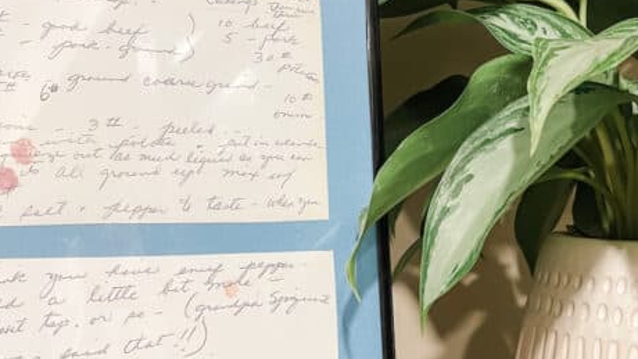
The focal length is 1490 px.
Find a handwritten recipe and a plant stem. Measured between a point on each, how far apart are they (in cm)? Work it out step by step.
Handwritten recipe: pixel (128, 97), depth: about 48.7 cm
Plant stem: pixel (612, 178), depth: about 52.8 cm
Difference in the image plane: about 16.7 cm
Depth difference = 52.8 - 48.7 = 4.1 cm
Distance = sqrt(difference in the image plane^2 + depth difference^2) = sqrt(16.7^2 + 4.1^2) = 17.2 cm
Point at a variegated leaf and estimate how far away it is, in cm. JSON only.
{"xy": [441, 142], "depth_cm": 48.6}
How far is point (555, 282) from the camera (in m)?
0.526
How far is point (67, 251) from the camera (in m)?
0.476
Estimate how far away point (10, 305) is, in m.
0.468
